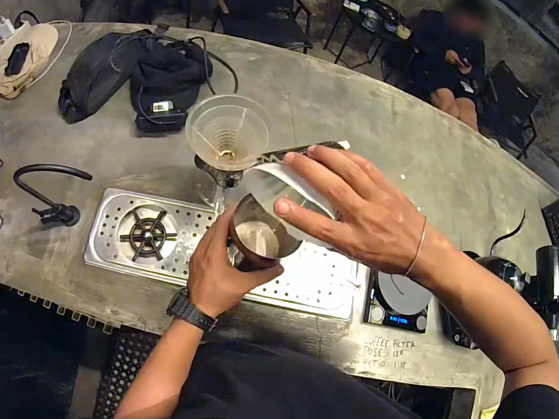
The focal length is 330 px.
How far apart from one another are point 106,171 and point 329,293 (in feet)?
1.67

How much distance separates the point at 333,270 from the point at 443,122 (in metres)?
0.60

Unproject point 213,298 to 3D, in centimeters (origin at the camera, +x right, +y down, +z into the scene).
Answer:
(-8.3, 11.2, 39.6)

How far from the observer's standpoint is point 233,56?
0.77 meters

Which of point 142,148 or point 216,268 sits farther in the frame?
point 142,148

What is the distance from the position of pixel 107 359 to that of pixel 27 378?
42.0 centimetres

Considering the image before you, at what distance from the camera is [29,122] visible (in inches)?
23.51

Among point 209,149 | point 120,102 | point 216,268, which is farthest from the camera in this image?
point 120,102

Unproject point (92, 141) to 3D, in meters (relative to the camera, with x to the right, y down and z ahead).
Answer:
(-0.398, -0.164, 0.620)

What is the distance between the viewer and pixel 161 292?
1.791ft

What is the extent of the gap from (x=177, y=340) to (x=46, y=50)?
0.88 meters

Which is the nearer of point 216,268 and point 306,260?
point 216,268

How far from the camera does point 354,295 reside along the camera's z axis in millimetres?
616

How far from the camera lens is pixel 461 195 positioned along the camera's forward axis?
0.79 meters

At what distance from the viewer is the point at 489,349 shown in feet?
0.97

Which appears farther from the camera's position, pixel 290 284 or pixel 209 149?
pixel 290 284

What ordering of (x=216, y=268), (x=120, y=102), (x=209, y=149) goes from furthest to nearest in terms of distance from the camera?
(x=120, y=102) > (x=209, y=149) > (x=216, y=268)

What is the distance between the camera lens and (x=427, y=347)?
61.5 centimetres

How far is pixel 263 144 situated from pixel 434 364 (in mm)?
575

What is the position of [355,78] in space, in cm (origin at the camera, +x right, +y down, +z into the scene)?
(21.9, -36.5, 84.0)

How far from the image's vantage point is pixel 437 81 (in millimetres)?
1836

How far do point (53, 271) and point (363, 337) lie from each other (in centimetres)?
62.2

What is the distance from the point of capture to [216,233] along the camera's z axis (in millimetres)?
406
